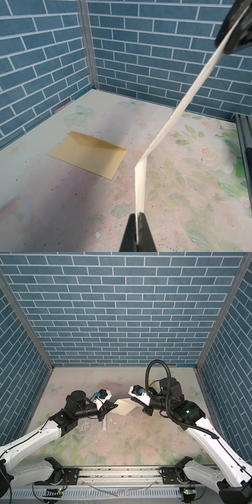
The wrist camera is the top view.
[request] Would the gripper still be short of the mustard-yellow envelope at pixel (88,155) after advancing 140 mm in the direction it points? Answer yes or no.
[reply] Yes
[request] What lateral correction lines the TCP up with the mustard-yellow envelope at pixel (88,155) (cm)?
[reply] left: 14.5
